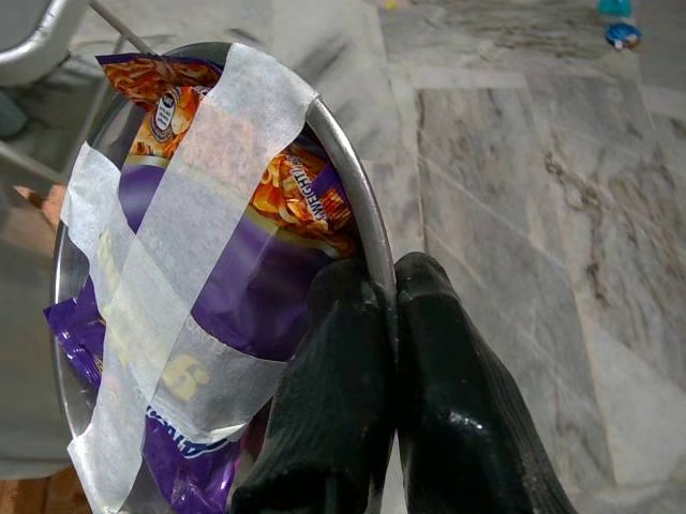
From where the picture was taken, the steel bowl at (345, 161) is about 9 cm away.
Of the spot at pixel (371, 48) and the spot at pixel (94, 356), the camera is closer to the spot at pixel (94, 356).
From the viewpoint of this photo, the spot at pixel (560, 321) is 88 cm away.
